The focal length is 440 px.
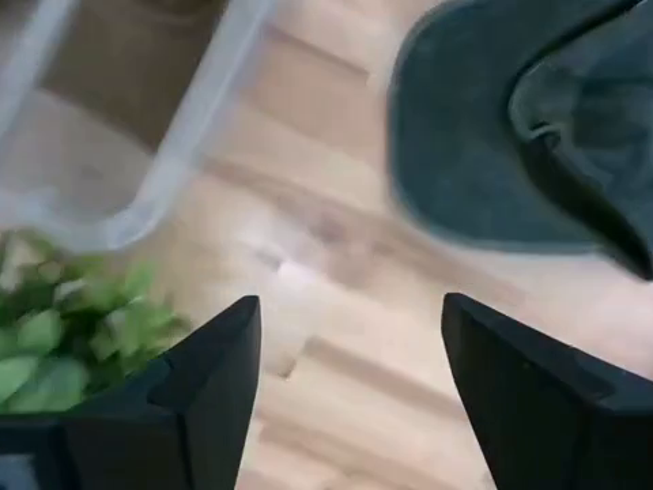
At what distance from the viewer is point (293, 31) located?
0.297 meters

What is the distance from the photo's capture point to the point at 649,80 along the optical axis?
0.962 feet

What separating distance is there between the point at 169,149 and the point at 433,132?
17.8 centimetres

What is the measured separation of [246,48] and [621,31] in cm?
24.6

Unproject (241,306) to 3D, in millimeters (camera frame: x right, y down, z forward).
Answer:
(-19, 14, 97)

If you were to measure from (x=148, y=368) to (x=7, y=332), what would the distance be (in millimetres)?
168

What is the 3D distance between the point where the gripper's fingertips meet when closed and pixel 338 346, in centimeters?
24.3

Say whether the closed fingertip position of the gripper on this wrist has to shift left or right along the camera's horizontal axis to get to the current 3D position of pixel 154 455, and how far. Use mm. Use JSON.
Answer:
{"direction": "left", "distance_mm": 28}

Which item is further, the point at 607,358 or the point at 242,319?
the point at 607,358

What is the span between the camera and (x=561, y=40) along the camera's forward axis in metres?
0.282

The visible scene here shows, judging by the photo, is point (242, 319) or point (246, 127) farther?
point (246, 127)

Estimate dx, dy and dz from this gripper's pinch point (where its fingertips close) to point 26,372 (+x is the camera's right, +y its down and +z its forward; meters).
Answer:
(-0.133, 0.034, 0.070)

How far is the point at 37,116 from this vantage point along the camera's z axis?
0.305 meters

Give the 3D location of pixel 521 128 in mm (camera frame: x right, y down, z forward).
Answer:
(130, -77, 294)

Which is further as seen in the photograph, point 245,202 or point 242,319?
point 245,202

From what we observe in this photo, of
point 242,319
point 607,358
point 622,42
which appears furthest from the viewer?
point 607,358

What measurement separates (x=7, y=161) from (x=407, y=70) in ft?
0.942

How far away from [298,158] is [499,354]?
25.3 centimetres

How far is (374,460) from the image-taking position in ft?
1.203

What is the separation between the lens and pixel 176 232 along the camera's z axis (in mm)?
323

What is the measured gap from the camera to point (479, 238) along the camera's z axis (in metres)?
0.300

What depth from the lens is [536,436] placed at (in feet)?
0.231

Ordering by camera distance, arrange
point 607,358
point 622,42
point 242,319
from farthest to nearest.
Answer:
point 607,358 → point 622,42 → point 242,319

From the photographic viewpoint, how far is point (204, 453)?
6.5cm

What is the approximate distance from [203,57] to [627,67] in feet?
0.921

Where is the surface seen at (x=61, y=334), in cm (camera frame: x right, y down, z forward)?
(-12.3, 4.2, 20.3)

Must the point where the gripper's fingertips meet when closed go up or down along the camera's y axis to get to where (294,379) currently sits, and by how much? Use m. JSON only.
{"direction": "down", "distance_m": 0.087}
